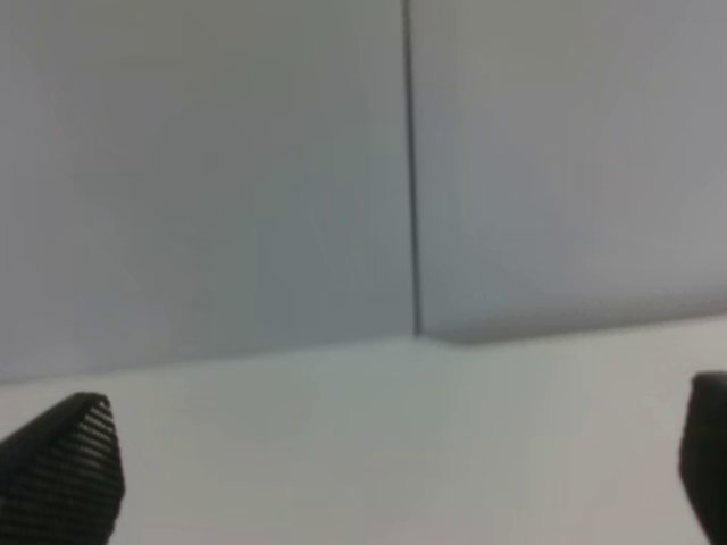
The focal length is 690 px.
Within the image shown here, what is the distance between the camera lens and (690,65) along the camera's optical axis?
57.5 centimetres

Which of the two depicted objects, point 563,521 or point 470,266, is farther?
point 470,266

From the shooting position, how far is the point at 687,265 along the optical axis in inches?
26.47

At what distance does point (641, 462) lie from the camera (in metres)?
0.508

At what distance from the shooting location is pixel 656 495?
48.1cm

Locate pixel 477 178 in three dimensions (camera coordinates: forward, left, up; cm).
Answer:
(59.7, -10.0, 7.7)

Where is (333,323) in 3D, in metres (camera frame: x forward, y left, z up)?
(0.645, 0.027, -0.051)

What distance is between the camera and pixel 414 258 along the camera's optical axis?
623mm

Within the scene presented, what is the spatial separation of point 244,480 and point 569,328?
0.342 m

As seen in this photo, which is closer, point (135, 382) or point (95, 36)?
point (95, 36)

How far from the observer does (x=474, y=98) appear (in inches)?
22.12

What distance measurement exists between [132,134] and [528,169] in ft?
1.076

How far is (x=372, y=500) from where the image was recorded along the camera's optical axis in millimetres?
499

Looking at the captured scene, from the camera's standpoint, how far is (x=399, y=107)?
0.556 m

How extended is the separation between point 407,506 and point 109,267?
1.034ft

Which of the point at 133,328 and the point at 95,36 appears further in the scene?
the point at 133,328

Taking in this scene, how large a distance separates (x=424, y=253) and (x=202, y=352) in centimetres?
22.5

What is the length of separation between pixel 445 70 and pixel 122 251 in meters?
0.305

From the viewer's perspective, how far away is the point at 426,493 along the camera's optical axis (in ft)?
1.647

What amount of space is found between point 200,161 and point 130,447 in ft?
0.763

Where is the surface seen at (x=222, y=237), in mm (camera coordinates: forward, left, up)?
(590, 120, 26)
